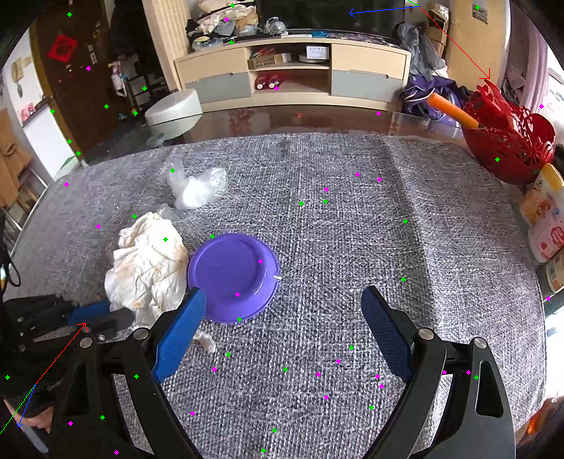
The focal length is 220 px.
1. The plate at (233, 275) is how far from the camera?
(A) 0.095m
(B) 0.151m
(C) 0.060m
(B)
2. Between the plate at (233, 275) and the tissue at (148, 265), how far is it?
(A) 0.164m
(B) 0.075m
(B)
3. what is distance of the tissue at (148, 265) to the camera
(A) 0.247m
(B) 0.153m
(B)
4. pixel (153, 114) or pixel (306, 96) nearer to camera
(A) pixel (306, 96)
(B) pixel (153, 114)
(B)
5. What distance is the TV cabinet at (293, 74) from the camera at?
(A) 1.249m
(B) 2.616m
(A)
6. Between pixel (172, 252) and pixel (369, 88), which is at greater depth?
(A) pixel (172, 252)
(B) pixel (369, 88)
(B)
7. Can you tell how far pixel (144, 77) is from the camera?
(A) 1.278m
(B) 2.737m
(A)
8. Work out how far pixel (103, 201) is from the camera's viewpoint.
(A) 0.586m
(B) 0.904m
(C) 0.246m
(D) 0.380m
(C)
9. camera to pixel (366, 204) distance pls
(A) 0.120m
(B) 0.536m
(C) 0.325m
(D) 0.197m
(D)
